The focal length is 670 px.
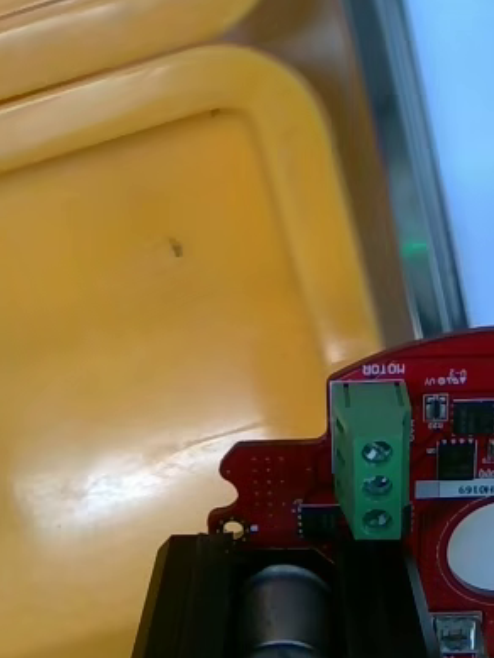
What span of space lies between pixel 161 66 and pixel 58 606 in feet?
0.866

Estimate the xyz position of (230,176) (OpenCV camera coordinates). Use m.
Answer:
(-0.006, -0.053, 0.229)

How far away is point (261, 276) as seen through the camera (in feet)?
0.812

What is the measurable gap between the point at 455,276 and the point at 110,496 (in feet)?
0.557

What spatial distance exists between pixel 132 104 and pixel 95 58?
0.013 m

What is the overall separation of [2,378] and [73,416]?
0.103 feet

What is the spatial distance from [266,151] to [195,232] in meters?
0.083

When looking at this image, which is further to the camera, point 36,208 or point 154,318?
point 154,318

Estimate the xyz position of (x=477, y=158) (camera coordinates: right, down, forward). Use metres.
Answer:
(0.082, -0.060, 0.225)

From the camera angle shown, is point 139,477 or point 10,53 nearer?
point 10,53

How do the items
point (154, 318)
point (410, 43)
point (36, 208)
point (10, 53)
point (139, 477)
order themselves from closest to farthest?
1. point (10, 53)
2. point (410, 43)
3. point (36, 208)
4. point (154, 318)
5. point (139, 477)

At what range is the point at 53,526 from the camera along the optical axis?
0.994 feet

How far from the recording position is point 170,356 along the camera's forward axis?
0.263m

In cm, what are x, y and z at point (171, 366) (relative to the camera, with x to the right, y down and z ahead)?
(-2.9, 1.4, 26.6)

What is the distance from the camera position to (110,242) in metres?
0.240

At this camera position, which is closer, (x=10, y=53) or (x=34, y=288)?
(x=10, y=53)

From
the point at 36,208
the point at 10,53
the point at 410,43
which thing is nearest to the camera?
the point at 10,53

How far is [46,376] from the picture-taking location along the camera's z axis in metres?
0.266

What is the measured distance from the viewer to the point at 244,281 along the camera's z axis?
0.249m

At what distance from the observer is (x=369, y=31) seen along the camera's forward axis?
0.179 metres

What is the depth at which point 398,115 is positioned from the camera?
20.5cm

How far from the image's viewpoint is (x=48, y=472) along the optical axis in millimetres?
289
